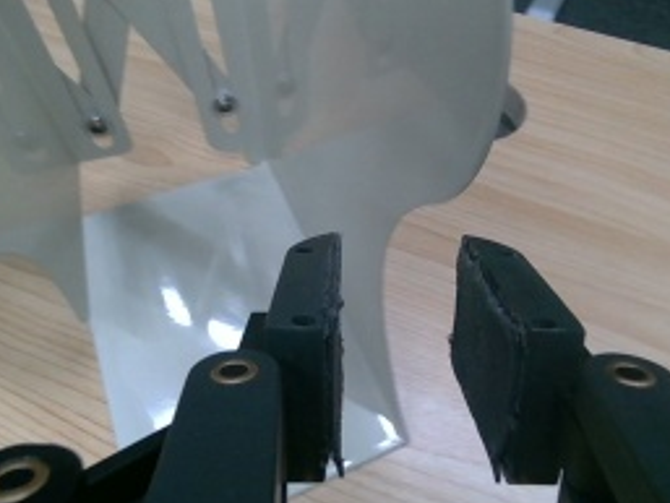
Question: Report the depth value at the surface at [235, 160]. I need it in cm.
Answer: Approximately 25.4 cm.

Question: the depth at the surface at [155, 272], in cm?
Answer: Approximately 21.9 cm.

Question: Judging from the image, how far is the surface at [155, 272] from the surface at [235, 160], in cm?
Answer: Approximately 6.5 cm.

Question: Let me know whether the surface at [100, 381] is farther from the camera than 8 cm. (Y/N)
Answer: Y.

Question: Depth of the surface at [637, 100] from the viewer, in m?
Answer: Approximately 0.269 m.

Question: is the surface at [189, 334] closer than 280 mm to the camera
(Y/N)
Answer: Y.

